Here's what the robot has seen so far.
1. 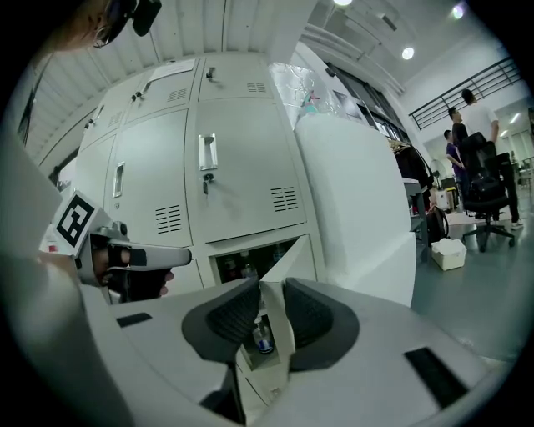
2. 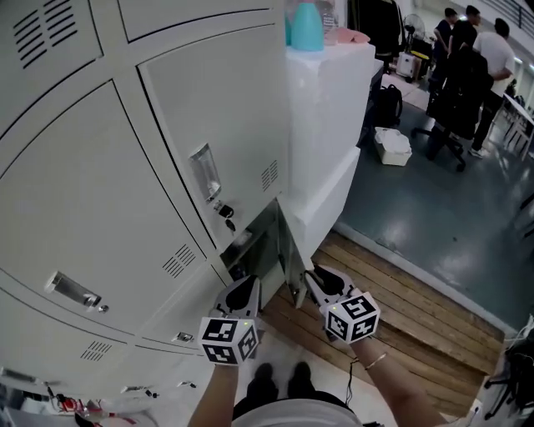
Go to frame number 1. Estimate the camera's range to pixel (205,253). I'd say 27.1 cm.
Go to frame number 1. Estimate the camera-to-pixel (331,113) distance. 44.6 cm.
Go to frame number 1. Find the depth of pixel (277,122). Depth: 35.3 cm.
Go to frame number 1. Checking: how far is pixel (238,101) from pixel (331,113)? About 40.6 cm.
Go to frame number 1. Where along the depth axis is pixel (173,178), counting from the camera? Roughly 26.8 cm from the viewpoint.
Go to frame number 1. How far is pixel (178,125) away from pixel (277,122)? I get 30.9 cm.
